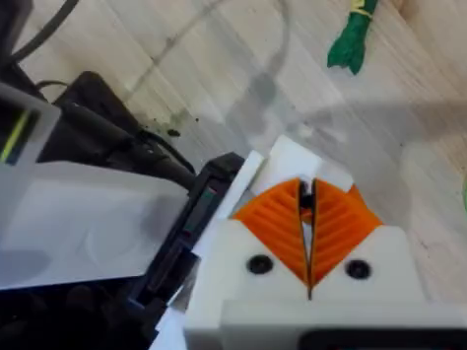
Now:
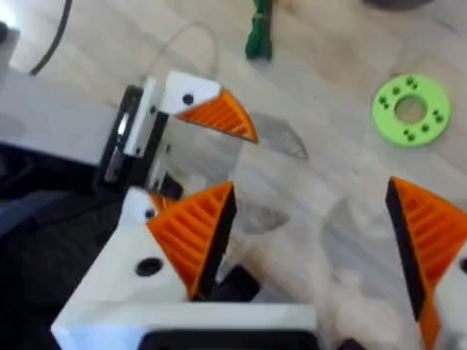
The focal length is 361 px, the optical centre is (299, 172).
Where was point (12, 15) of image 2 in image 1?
out of view
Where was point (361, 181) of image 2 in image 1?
[426, 256]
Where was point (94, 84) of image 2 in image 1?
[91, 23]
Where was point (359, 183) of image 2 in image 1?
[423, 257]
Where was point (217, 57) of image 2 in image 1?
[282, 44]
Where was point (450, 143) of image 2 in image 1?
out of view
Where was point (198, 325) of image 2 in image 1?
on the gripper
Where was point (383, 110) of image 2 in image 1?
out of view
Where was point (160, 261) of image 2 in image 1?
on the gripper
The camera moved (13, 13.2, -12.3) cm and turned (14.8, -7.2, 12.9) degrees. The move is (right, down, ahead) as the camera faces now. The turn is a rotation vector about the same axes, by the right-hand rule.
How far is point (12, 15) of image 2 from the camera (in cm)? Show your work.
In image 1: out of view, so can't triangulate
Depth ≈ 61.5 cm
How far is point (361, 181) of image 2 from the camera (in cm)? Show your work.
In image 1: (426, 256)
Lens distortion: small
Without the rotation = (426, 256) rotated by (-14.8, 7.2, -12.9) degrees = (524, 329)
Shift in x = 524 - 361 = 163 px
Pixels from centre = 524 - 299 = 225 px
Depth = (focal length × move right - pixels from centre × move ahead) / shift = (361 × 13 - 225 × (-12.3)) / 163 = (4693 - (-2767.5)) / 163 = 7460.5 / 163 = 45.8 cm
